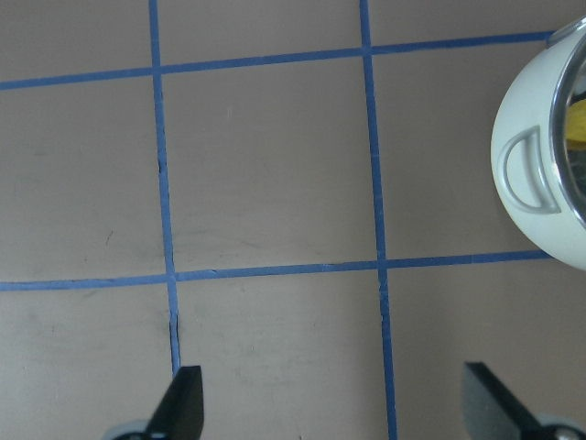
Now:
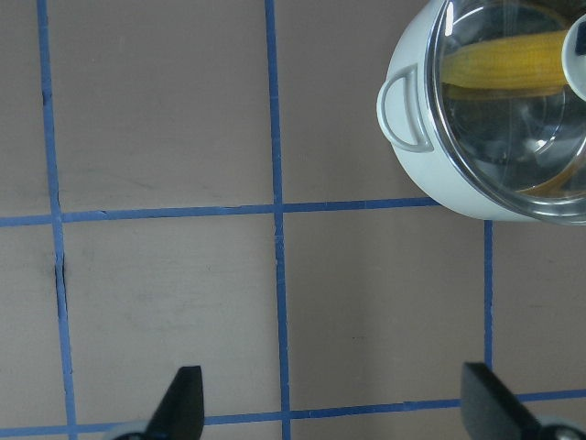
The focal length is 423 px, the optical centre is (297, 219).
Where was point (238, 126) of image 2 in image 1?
[340, 185]
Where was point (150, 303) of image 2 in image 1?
[258, 359]
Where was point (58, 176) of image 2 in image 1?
[172, 238]
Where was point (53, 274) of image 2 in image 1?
[168, 330]
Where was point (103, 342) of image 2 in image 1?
[214, 397]
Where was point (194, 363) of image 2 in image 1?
[301, 420]
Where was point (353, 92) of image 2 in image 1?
[455, 146]
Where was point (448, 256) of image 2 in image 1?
[563, 311]
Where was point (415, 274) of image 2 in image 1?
[528, 330]
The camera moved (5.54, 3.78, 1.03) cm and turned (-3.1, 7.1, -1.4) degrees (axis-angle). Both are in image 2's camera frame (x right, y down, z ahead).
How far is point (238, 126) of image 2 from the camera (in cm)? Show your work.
In image 1: (340, 185)
Lens distortion: small
Without the rotation = (340, 185) rotated by (3.1, -7.1, 1.4) degrees = (289, 162)
Parallax in x = 289 - 238 = 51 px
Pixels from centre = 289 - 297 = -8 px
Depth = (focal length * move right - pixels from centre * move ahead) / parallax = (423 * 5.54 - (-8) * 1.03) / 51 = (2343.42 - (-8.24)) / 51 = 2351.66 / 51 = 46.1 cm
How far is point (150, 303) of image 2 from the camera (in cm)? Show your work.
In image 1: (258, 359)
Lens distortion: small
Without the rotation = (258, 359) rotated by (3.1, -7.1, 1.4) degrees = (202, 335)
Parallax in x = 202 - 150 = 52 px
Pixels from centre = 202 - 297 = -95 px
Depth = (focal length * move right - pixels from centre * move ahead) / parallax = (423 * 5.54 - (-95) * 1.03) / 52 = (2343.42 - (-97.85)) / 52 = 2441.27 / 52 = 46.9 cm
